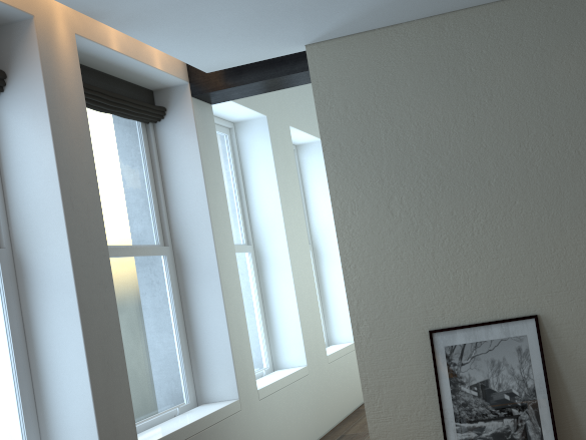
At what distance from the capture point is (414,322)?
18.9 ft

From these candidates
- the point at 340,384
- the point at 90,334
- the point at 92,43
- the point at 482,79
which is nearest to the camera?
the point at 90,334

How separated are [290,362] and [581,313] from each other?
332 cm

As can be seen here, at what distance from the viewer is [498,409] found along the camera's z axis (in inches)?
215

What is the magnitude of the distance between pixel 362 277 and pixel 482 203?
92 cm

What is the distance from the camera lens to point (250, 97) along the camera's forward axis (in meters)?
7.89

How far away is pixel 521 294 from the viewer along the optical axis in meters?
5.56

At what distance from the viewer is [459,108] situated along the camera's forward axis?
5700 millimetres

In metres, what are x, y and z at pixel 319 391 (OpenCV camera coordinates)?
(0.25, 1.61, 8.29)

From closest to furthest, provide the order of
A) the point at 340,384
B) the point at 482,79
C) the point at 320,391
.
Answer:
the point at 482,79
the point at 320,391
the point at 340,384

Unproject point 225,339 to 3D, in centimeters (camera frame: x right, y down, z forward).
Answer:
(-48, 86, 643)

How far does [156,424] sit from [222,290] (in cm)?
111

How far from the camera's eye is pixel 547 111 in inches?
218

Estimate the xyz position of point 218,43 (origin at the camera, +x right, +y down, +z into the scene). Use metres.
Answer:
(-0.46, -1.11, 5.67)

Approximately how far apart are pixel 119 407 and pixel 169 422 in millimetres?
1049

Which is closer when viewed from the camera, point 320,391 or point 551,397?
point 551,397

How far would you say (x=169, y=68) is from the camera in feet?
20.5

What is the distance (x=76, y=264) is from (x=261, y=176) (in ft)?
12.4

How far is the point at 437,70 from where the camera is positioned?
575 centimetres

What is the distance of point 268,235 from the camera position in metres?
8.22

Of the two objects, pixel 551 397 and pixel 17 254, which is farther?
pixel 551 397

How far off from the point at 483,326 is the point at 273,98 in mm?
3757

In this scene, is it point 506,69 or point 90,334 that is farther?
point 506,69
